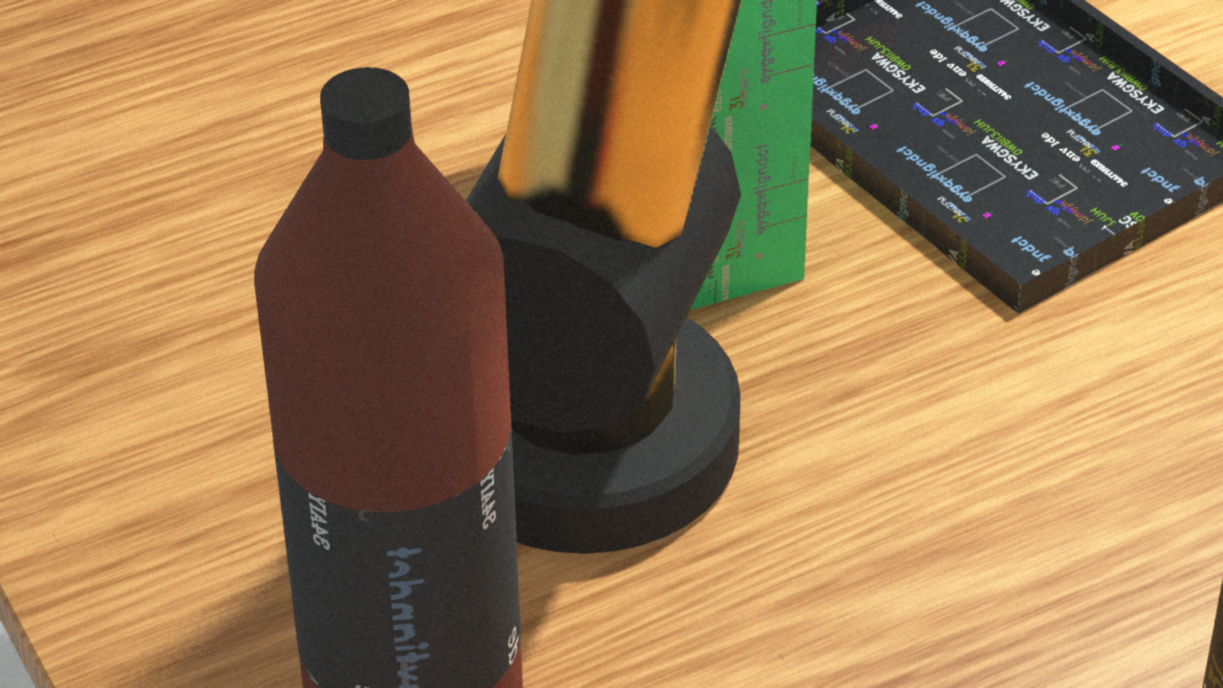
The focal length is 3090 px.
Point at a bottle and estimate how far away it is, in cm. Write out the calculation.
Position in the image: (391, 410)
Edges: (266, 385), (507, 374)
Span in the image = sqrt((507 - 266)^2 + (385 - 374)^2) = 241 px
Real span: about 8.6 cm
Depth = focal length * real span / span in the image = 3090 * 8.6 / 241 = 110.3 cm
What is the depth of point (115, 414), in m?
1.367
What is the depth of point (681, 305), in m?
1.242
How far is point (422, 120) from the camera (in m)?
1.515
